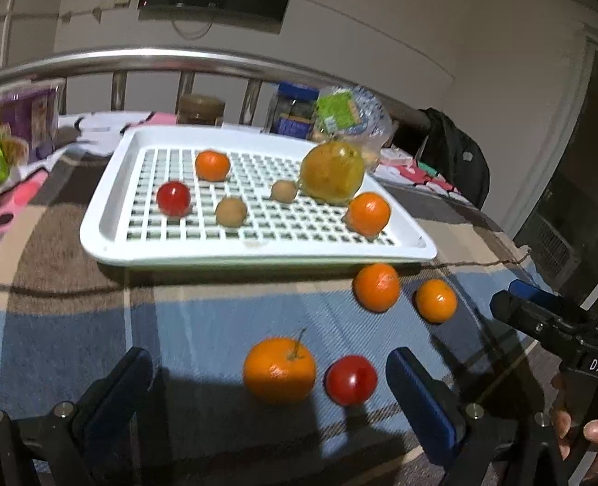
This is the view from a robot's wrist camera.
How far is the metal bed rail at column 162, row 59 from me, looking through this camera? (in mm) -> It's 418 millimeters away.
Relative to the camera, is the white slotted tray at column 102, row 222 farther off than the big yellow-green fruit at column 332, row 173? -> No.
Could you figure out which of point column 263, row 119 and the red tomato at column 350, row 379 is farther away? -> Point column 263, row 119 is further away.
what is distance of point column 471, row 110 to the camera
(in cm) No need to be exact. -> Maybe 168 centimeters.
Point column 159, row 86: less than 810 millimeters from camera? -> No.
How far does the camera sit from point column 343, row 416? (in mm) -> 143 millimeters.
